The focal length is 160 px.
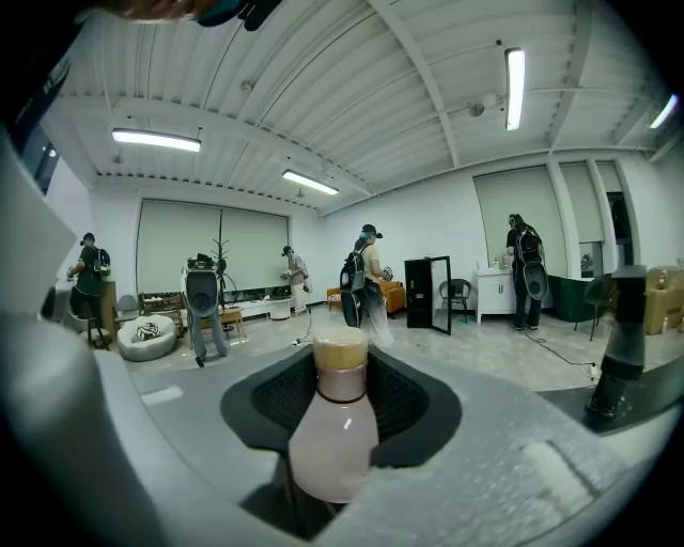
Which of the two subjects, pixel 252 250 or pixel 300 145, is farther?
pixel 252 250

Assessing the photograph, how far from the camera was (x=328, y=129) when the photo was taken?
1.77 metres

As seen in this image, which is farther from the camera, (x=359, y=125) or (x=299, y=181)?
(x=299, y=181)

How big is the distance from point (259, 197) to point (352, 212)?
2.35 metres

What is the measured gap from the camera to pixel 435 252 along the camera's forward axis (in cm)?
280.8

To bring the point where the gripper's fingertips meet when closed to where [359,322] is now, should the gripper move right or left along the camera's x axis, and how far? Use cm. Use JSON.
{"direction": "right", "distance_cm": 18.2}

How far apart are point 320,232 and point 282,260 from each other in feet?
4.71

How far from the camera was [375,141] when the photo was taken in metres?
2.03

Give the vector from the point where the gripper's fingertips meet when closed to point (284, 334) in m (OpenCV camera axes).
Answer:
(-0.924, 1.011, 2.302)

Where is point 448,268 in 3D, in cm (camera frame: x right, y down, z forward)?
(131.1, -0.4, 179.2)

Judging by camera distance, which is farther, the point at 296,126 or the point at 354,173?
the point at 354,173

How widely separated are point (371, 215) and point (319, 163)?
179.6 centimetres

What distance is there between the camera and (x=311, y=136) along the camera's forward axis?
186.1 cm

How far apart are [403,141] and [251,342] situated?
3788 mm

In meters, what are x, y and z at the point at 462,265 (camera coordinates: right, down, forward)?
(2.124, -0.062, 2.483)

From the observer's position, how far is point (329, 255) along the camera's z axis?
15.263ft

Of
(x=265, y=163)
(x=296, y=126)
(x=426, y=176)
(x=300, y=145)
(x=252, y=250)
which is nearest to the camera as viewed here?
(x=296, y=126)

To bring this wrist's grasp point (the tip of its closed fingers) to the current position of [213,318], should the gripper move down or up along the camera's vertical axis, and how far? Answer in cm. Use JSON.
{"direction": "down", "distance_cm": 50.5}

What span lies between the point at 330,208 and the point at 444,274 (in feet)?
11.30

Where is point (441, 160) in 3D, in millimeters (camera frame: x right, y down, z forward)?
(1836, -2004, 2372)

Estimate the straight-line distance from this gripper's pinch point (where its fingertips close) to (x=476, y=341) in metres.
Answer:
2.25

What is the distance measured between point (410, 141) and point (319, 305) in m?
4.41

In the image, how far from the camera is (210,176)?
7.508 feet

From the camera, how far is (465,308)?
7.036 ft

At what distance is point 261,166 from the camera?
236.3 centimetres

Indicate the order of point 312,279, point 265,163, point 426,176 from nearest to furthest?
point 265,163 → point 426,176 → point 312,279

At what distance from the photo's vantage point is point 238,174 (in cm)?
246.0
